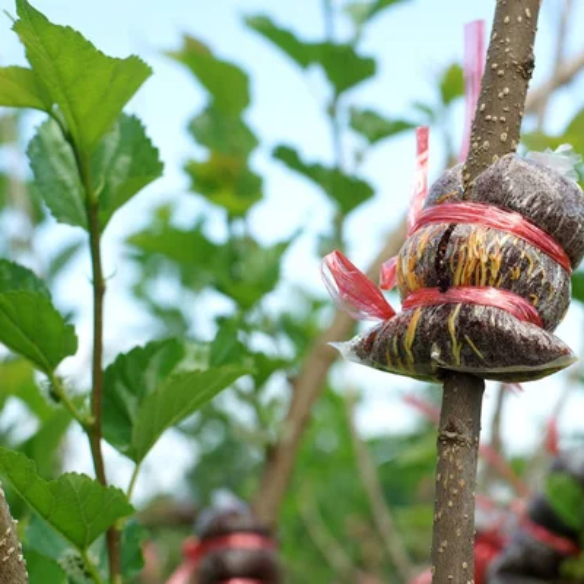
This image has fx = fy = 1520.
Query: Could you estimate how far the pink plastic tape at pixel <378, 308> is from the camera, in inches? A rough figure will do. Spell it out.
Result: Twenty-four inches.
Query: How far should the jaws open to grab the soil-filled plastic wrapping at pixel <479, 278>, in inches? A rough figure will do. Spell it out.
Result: Four inches.
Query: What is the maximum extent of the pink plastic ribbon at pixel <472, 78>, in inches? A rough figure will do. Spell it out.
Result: Two inches.
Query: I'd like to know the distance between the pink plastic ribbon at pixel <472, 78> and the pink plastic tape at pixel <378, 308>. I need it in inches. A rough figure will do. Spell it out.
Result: Four inches.
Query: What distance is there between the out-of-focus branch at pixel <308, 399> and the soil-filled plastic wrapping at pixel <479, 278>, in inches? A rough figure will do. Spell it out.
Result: Twenty-four inches.
